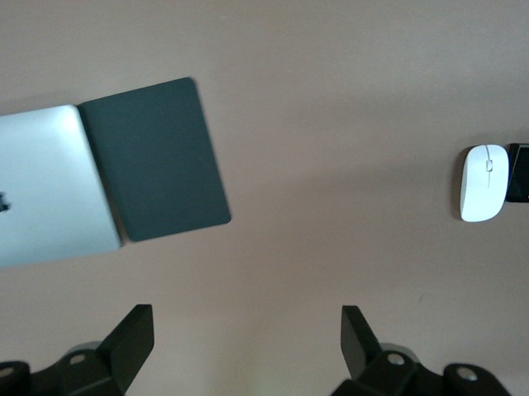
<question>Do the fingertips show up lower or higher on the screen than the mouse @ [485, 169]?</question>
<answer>Lower.</answer>
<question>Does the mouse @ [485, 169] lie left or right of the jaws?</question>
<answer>right</answer>
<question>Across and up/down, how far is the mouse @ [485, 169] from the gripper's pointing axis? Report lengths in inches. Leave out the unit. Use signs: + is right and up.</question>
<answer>12, 3</answer>
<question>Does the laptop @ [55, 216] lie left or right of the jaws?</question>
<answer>left</answer>
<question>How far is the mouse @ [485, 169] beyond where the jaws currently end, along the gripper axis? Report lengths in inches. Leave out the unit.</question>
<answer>11</answer>
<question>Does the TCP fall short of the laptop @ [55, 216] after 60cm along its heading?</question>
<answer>No.</answer>
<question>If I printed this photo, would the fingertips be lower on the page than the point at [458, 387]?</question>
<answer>No.</answer>
